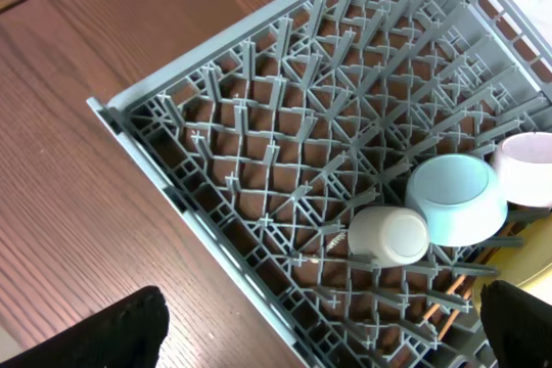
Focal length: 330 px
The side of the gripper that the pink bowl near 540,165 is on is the right.
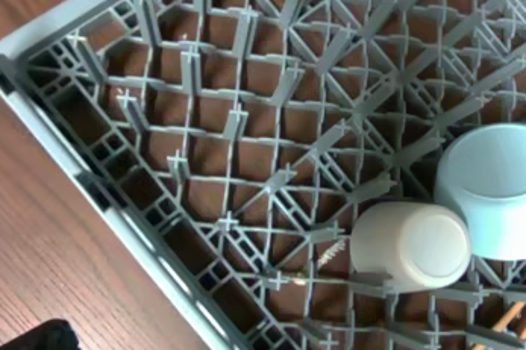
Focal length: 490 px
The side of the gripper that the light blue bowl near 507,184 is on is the right.
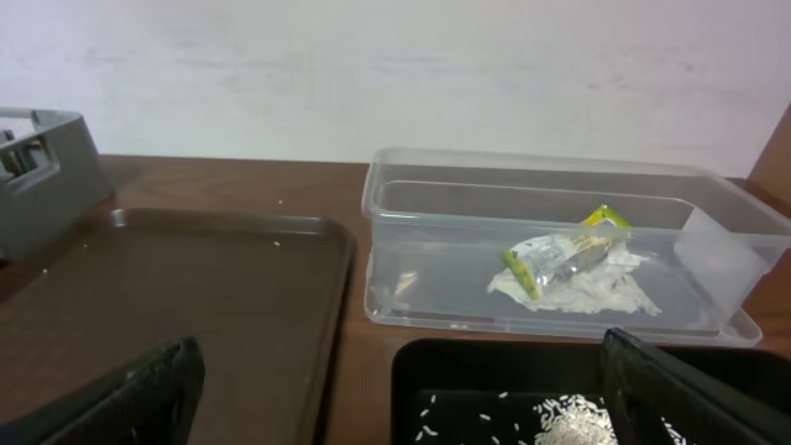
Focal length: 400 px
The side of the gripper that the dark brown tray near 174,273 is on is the left.
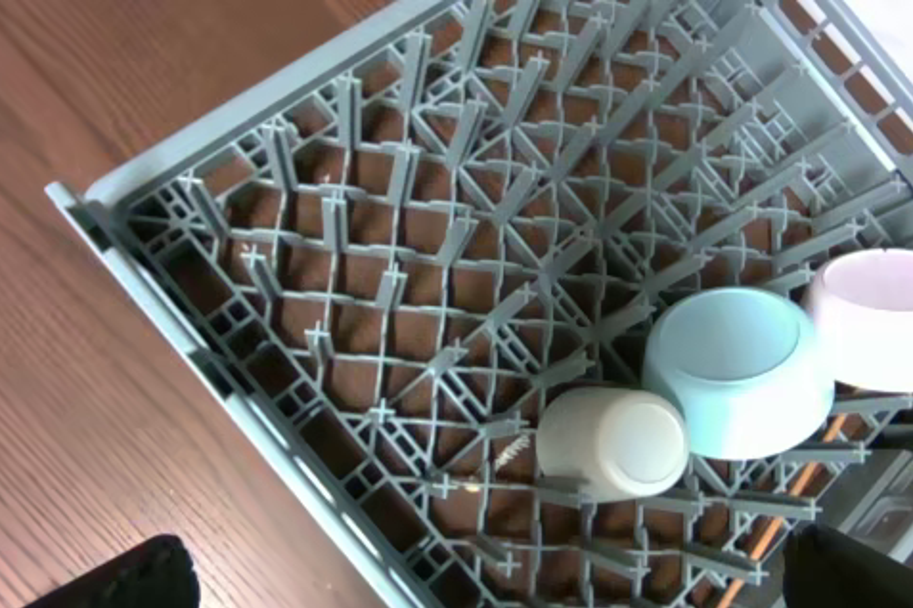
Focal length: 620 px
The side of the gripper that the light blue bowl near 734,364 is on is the right.
